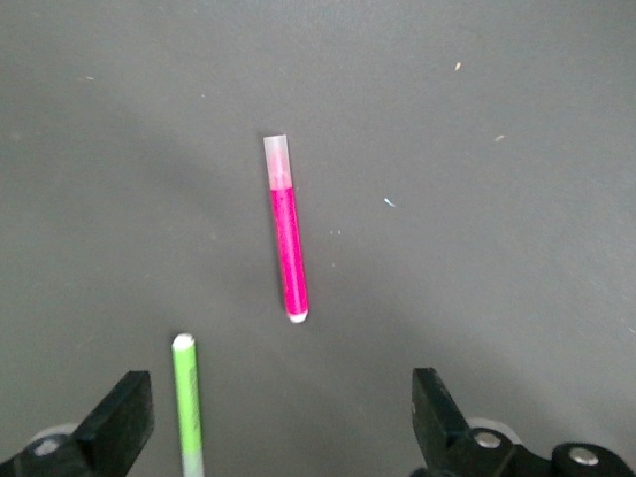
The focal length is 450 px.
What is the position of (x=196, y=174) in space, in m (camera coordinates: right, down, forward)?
(-0.085, -0.045, 0.310)

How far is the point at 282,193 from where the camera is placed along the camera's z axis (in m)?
0.30

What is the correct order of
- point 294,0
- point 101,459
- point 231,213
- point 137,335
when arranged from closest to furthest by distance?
point 101,459
point 294,0
point 231,213
point 137,335

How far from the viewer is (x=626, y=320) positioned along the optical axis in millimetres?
320

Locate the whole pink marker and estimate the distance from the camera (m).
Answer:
(286,229), 0.307 m

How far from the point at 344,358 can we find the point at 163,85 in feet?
0.77

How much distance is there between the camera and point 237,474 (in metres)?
0.37

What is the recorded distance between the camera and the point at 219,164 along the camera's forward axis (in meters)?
0.31

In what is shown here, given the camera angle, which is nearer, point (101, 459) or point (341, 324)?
point (101, 459)

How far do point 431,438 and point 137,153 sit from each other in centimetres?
26.8

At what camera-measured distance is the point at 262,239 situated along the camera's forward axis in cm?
32.0

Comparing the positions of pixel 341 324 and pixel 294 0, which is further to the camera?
pixel 341 324

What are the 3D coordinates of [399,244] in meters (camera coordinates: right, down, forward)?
(0.057, 0.004, 0.315)

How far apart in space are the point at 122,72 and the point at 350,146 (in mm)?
162

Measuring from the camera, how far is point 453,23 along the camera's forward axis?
27.7 cm

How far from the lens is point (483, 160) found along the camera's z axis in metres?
0.30

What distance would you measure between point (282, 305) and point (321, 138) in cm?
12.4

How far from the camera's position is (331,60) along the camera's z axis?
28.7 cm
